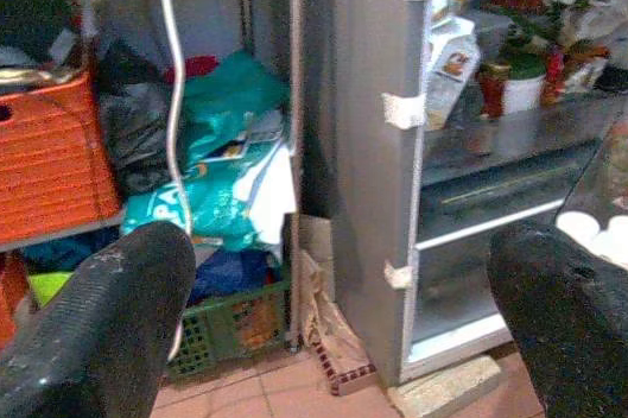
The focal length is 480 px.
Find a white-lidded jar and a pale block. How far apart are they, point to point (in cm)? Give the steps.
White-lidded jar: at (519, 78), depth ≈ 76.7 cm
Pale block: at (443, 388), depth ≈ 87.2 cm
Gap across the image ≈ 54.0 cm
Depth gap = 87.2 - 76.7 = 10.5 cm
Straight-line distance = sqrt(gap across the image^2 + depth gap^2) = sqrt(54.0^2 + 10.5^2) = 55.0 cm
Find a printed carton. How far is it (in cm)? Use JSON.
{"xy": [451, 57], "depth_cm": 68.3}
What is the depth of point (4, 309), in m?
0.677
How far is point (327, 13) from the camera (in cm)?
64.3
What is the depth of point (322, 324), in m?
0.961
